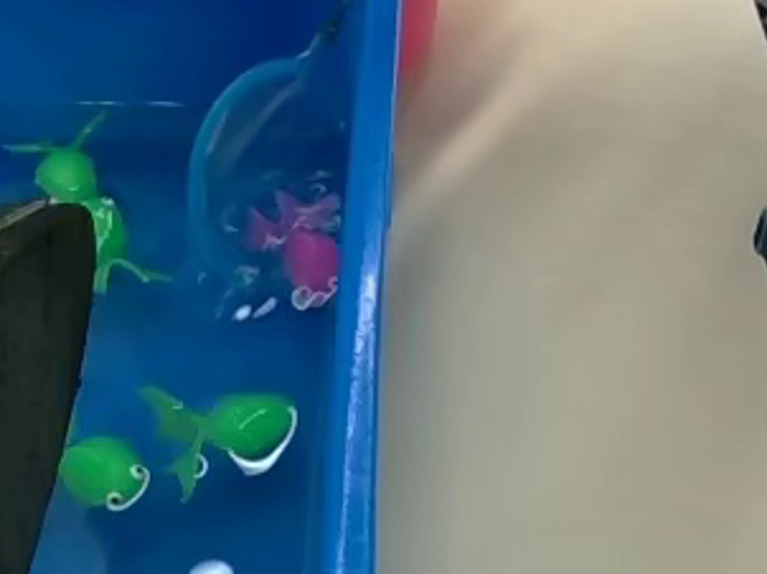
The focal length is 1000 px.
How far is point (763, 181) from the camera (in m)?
0.35
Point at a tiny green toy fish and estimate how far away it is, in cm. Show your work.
Position in the image: (250, 425)
Endpoints: (174, 441), (286, 399)
Size in pixels = sqrt((286 - 174)^2 + (441 - 399)^2) = 120 px
Actual size: about 3.2 cm
Distance = focal length * actual size / size in pixels = 1000 * 3.2 / 120 = 26.7 cm
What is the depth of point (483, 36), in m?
0.40
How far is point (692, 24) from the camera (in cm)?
41.0
